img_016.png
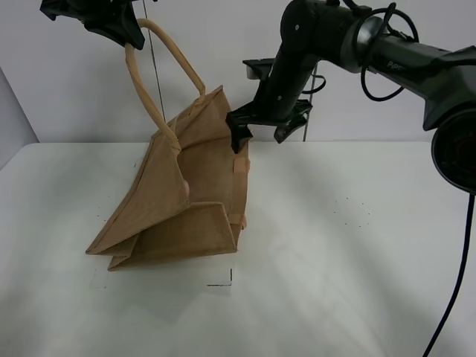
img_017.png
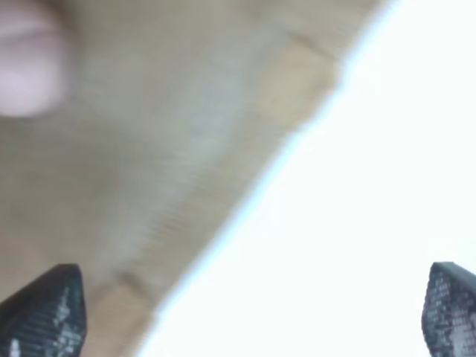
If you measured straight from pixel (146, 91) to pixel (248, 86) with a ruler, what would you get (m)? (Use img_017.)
0.063 m
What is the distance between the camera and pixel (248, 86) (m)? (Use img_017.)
0.275 m
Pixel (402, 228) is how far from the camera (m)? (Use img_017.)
0.273 m
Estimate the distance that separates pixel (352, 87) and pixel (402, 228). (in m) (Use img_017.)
0.089 m
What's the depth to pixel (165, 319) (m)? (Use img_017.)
0.293 m
